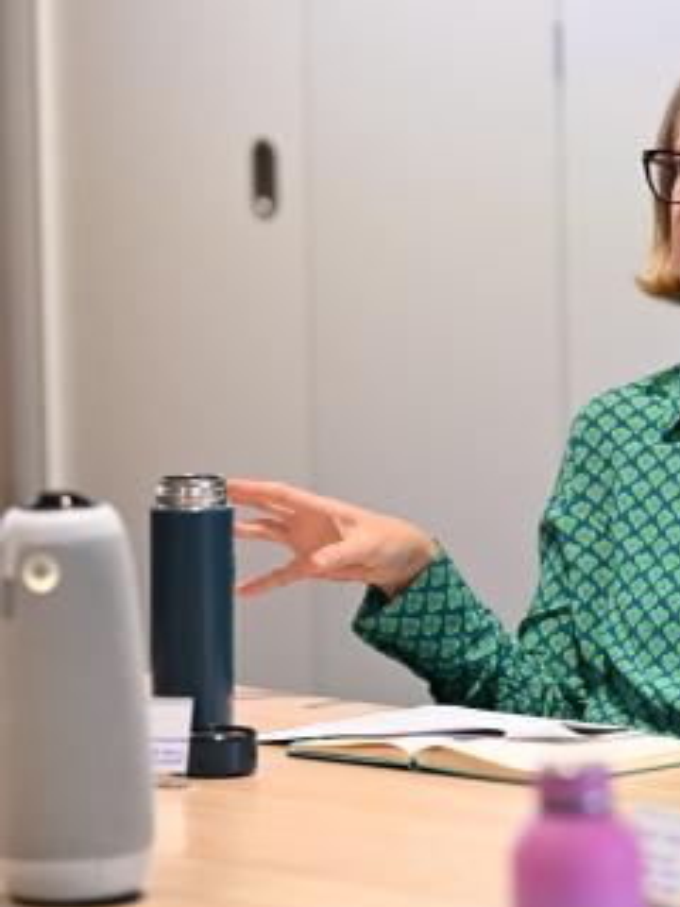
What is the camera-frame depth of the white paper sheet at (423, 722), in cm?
478.6
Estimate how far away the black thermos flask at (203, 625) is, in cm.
461.5
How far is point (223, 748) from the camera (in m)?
4.586
